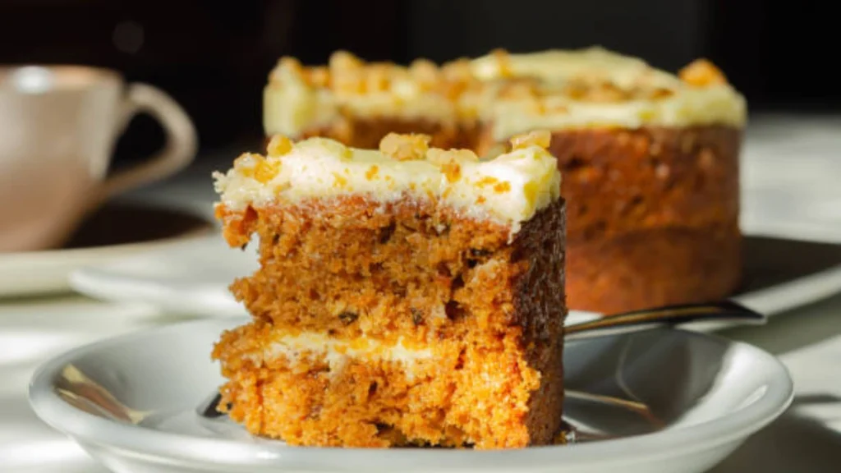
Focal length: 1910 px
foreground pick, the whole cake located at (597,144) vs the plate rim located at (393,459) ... the plate rim
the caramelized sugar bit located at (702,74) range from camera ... 59.1 centimetres
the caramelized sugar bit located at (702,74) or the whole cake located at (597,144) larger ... the whole cake
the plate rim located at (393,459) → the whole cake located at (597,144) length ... 20.3 centimetres
